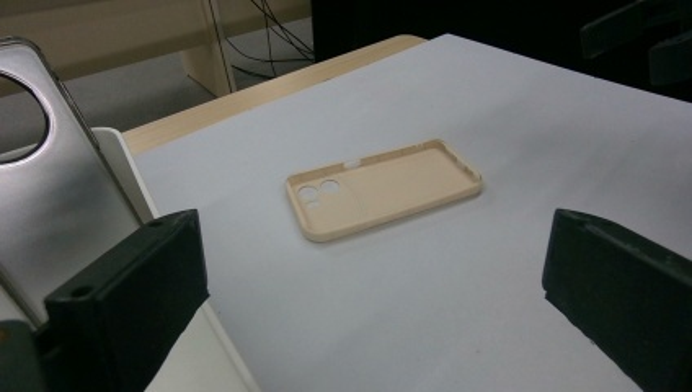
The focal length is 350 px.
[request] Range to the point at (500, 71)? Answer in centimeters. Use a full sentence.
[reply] The range from the camera to the point at (500, 71) is 50.8 cm.
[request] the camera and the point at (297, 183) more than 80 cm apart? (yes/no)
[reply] No.
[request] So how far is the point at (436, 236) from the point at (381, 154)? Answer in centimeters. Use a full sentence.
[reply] Between the point at (436, 236) and the point at (381, 154), the distance is 10.6 cm.
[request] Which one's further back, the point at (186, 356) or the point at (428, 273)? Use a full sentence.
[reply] Between the point at (186, 356) and the point at (428, 273), the greater distance from the camera belongs to the point at (428, 273).
